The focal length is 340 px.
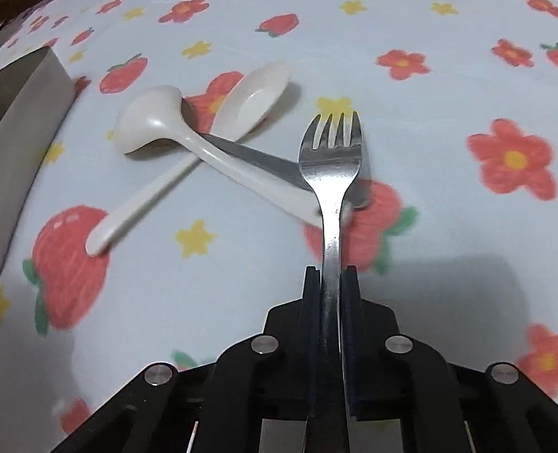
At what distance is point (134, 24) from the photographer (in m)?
0.308

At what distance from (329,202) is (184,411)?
9.6cm

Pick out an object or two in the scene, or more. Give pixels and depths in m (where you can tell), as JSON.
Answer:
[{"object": "metal tray", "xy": [0, 153]}, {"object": "steel fork", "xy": [331, 164], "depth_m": 0.140}, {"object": "flat metal utensil", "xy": [255, 160], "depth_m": 0.176}, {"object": "white spoon", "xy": [257, 93], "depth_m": 0.185}, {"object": "white ladle", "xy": [148, 120], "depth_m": 0.190}]

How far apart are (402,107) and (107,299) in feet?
0.638

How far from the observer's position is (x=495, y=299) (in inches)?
4.83

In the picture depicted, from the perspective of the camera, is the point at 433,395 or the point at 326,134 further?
the point at 326,134

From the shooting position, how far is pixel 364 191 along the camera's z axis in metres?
0.160

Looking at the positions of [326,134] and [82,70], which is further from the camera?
[82,70]

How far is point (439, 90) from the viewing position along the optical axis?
0.181 metres

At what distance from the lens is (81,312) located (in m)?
0.160

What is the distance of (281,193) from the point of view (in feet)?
0.543

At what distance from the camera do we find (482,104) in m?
0.170

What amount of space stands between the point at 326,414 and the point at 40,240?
8.07 inches

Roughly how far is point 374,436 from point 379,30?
25.8 centimetres

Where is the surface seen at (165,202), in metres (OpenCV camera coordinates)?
(-0.062, -0.012, 0.180)

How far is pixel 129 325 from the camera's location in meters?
0.152

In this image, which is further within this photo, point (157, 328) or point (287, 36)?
point (287, 36)

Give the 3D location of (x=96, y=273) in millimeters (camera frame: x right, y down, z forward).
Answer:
(-101, 28, 169)
